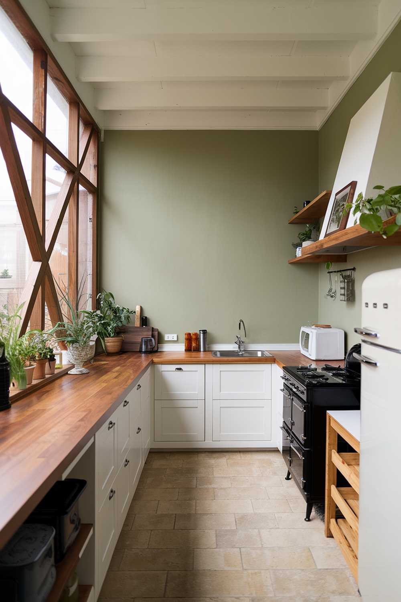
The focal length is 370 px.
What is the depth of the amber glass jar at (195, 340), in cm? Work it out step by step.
Opposite edges: (195, 332), (195, 351)
Physical size ≈ 19.9 cm
Size in the image = 351 - 332 = 19 px
Depth = focal length * physical size / size in the image = 370 * 19.9 / 19 = 387.5 cm
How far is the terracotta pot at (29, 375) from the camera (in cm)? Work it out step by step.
Opposite edges: (28, 365), (30, 384)
Physical size ≈ 11.1 cm
Size in the image = sqrt((30 - 28)^2 + (384 - 365)^2) = 19 px
Depth = focal length * physical size / size in the image = 370 * 11.1 / 19 = 216.2 cm
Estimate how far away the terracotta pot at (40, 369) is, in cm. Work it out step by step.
Opposite edges: (41, 359), (38, 380)
Physical size ≈ 13.4 cm
Size in the image = sqrt((41 - 38)^2 + (380 - 359)^2) = 21 px
Depth = focal length * physical size / size in the image = 370 * 13.4 / 21 = 236.1 cm
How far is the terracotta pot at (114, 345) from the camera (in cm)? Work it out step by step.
Opposite edges: (113, 336), (113, 354)
Physical size ≈ 17.7 cm
Size in the image = 354 - 336 = 18 px
Depth = focal length * physical size / size in the image = 370 * 17.7 / 18 = 363.8 cm
